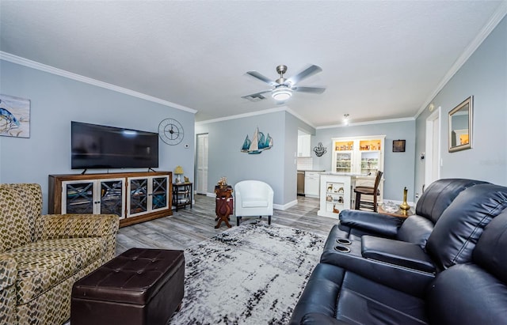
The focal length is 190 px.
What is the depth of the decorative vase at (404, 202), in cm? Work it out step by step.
Opposite edges: (407, 187), (402, 210)
True span ≈ 29.7 cm
Apparent span = √((407 - 402)² + (210 - 187)²) = 24 px
Distance = focal length × true span / apparent span = 190 × 29.7 / 24 = 235.1 cm
